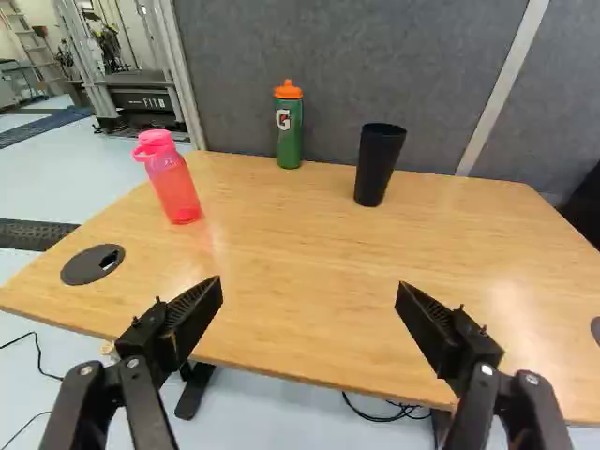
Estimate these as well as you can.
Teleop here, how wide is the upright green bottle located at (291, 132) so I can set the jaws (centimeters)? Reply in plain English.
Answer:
Edge to edge, the upright green bottle located at (291, 132) spans 7.0 cm.
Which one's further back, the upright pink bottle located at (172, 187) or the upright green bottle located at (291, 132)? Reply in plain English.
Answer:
Of the upright pink bottle located at (172, 187) and the upright green bottle located at (291, 132), the camera is farther from the upright green bottle.
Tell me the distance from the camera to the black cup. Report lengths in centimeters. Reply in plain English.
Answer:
Along the camera's viewing axis, the black cup is 46.0 cm out.
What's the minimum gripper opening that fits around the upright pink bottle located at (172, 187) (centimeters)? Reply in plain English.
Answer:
The upright pink bottle located at (172, 187) is approximately 6.9 cm in width.
